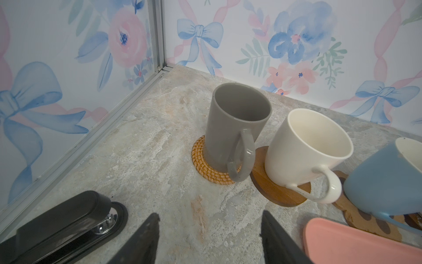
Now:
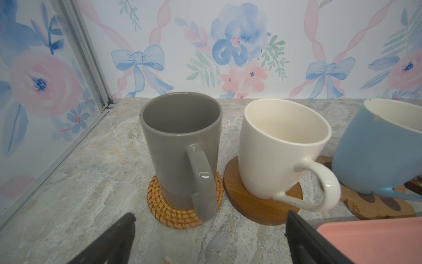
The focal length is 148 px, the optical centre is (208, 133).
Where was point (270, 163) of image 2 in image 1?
[295, 160]
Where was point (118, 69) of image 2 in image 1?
[179, 37]
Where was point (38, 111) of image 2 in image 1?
[119, 60]
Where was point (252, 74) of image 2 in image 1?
[300, 74]
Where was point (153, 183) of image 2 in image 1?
[196, 144]
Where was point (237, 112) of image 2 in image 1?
[274, 108]
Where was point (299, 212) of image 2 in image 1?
[302, 204]
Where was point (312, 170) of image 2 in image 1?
[326, 175]
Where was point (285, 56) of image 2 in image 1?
[341, 66]
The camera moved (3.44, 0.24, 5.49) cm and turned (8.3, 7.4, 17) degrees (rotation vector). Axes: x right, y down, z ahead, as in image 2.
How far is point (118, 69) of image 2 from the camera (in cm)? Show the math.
Match in image 1: (179, 37)
Lens distortion: small, but non-square pixels can throw off triangulation
Depth by eye: about 41.2 cm
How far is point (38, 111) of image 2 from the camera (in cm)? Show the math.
Match in image 1: (119, 60)
Lens distortion: small, but non-square pixels can throw off triangulation
Depth by eye: about 28.0 cm
